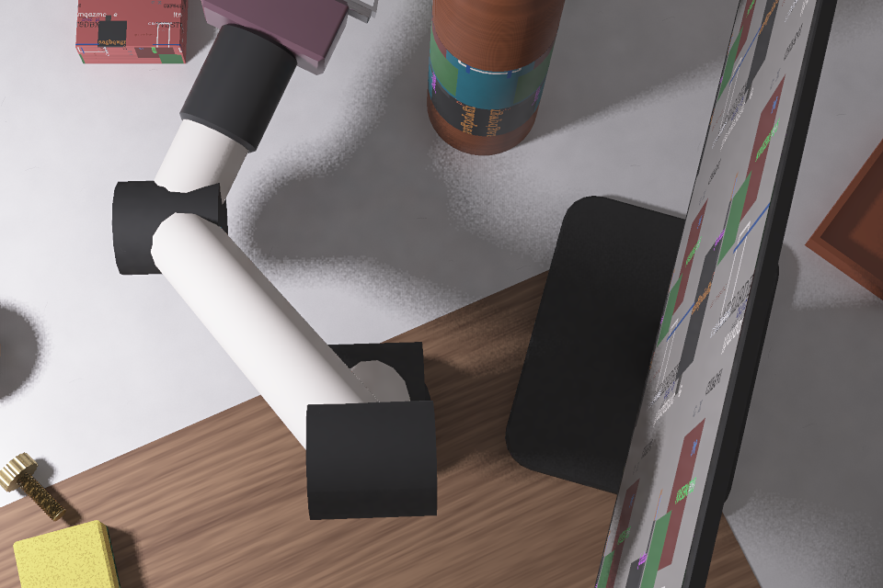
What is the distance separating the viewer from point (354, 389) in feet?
2.67

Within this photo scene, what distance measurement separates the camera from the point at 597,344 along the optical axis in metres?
1.07

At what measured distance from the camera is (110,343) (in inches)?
42.23

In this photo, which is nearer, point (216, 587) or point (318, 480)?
point (318, 480)

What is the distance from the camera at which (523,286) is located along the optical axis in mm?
1095

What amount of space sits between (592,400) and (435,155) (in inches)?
9.00

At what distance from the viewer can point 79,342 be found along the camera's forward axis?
107.2 cm

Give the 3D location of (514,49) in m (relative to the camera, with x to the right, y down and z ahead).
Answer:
(0.048, -0.161, 0.945)

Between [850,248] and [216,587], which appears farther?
[850,248]

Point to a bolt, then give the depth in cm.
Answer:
(24,480), 102.3 cm

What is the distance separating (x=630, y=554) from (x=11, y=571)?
0.47 meters

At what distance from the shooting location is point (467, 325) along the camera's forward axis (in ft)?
3.56

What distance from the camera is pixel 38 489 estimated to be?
3.351ft

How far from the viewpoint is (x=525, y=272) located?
1099 mm

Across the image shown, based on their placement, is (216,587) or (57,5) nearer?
(216,587)

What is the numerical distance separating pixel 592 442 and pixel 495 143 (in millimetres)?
240

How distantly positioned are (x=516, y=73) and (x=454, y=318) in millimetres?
203

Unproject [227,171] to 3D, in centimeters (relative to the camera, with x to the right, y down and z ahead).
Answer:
(-14.5, -8.3, 97.5)
